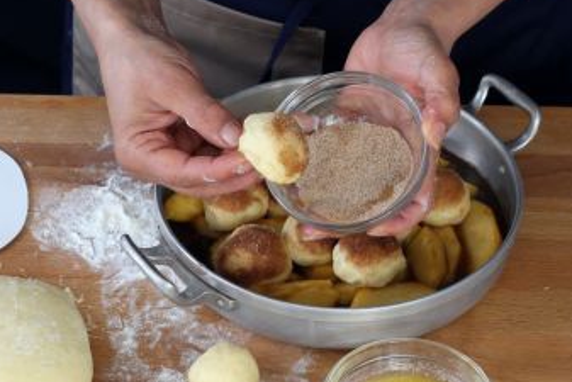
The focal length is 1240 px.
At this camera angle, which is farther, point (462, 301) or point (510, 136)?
point (510, 136)

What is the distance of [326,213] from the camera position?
1230 millimetres

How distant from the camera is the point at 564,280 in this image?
1.33 m

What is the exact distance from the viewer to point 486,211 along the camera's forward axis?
1.31 meters

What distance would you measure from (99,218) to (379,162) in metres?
0.33

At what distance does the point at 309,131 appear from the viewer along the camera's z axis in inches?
50.7

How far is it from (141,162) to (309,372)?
0.27 meters

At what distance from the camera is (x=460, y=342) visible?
1261 millimetres

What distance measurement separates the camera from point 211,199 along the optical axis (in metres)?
1.29

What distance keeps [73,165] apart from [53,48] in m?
1.12

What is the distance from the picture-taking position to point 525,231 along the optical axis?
1.38 m

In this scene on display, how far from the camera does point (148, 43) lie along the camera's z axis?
1.26 m

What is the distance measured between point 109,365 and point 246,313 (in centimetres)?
15

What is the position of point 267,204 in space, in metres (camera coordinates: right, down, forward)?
(-0.02, 0.01, 1.33)

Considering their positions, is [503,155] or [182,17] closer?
[503,155]

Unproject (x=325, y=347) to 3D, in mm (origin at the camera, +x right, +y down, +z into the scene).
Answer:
(39, 155, 1235)

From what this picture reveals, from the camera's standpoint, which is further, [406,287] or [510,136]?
[510,136]

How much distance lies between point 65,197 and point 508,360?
0.52m

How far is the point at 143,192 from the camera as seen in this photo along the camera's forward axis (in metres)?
1.41

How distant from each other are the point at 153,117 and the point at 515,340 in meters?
0.43

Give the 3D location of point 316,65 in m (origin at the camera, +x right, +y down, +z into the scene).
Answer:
(0.04, -0.16, 1.58)
